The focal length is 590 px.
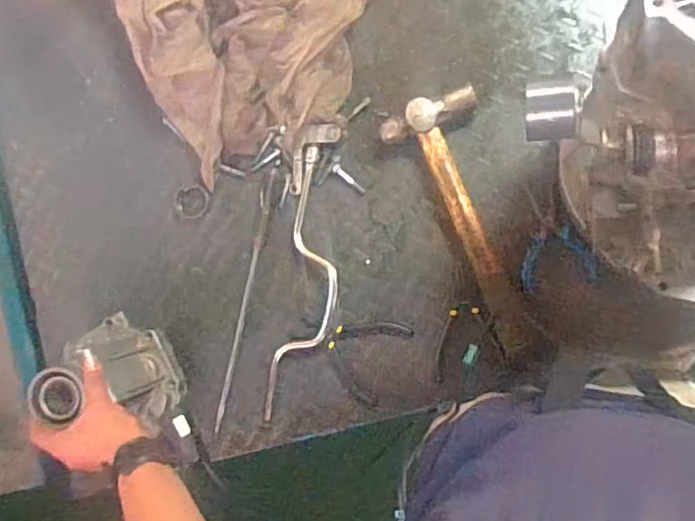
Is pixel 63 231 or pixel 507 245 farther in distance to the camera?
pixel 63 231

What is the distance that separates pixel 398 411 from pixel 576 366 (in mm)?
237

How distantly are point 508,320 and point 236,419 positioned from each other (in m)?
0.390

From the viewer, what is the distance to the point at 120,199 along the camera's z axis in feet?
2.837

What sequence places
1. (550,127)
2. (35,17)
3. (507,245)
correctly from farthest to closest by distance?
(35,17) > (507,245) > (550,127)

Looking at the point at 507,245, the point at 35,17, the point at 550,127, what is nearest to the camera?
the point at 550,127

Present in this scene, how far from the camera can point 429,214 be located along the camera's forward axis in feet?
2.625

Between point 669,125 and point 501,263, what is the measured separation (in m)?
0.303

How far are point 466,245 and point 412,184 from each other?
11.3 cm

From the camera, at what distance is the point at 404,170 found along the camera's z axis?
0.812m

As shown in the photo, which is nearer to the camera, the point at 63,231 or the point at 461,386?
the point at 461,386

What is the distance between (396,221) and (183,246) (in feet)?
1.013

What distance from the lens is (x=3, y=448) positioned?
843 mm

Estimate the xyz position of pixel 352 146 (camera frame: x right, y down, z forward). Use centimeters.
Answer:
(0.7, -15.8, 82.4)

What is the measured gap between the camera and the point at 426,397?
0.787 m

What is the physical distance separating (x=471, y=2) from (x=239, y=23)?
31.5 centimetres

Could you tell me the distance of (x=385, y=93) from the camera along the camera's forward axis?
0.842 meters

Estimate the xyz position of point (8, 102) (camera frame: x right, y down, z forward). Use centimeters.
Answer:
(-48.8, -22.7, 86.7)

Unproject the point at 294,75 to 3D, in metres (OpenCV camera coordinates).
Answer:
(-0.072, -0.254, 0.813)

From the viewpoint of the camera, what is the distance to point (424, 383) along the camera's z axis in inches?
31.08

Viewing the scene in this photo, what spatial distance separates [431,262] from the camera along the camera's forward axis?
0.798 metres

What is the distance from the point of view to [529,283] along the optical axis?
75.7 centimetres

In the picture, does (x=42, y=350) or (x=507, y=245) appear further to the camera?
(x=42, y=350)
